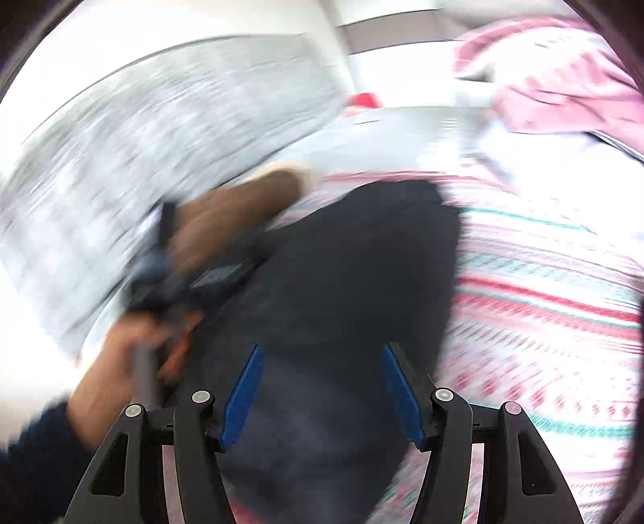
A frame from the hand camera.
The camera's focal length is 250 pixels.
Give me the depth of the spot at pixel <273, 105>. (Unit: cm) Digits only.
91.7

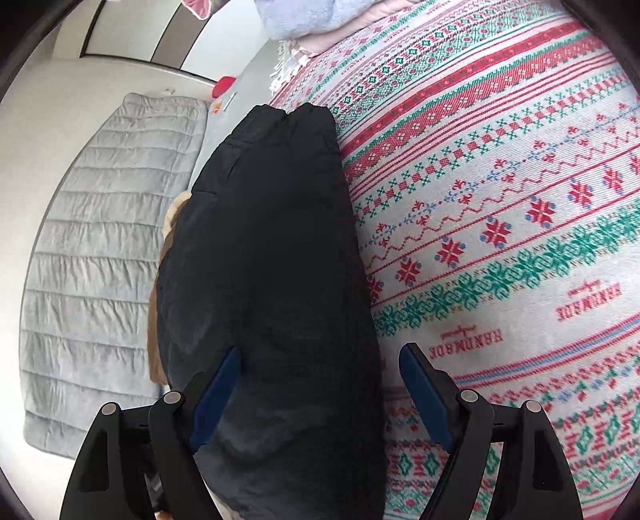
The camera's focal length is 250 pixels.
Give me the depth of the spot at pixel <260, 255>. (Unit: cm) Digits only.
14.2

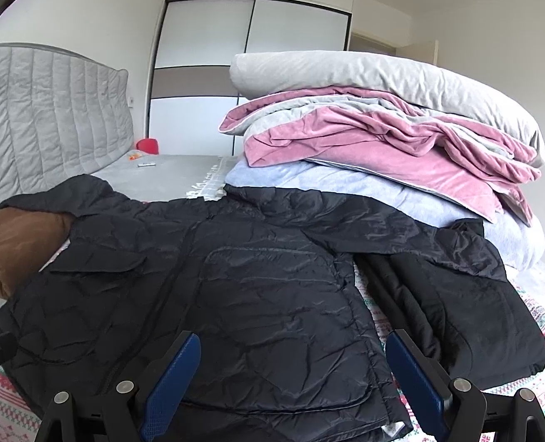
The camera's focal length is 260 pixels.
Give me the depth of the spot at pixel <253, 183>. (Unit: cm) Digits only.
66.5

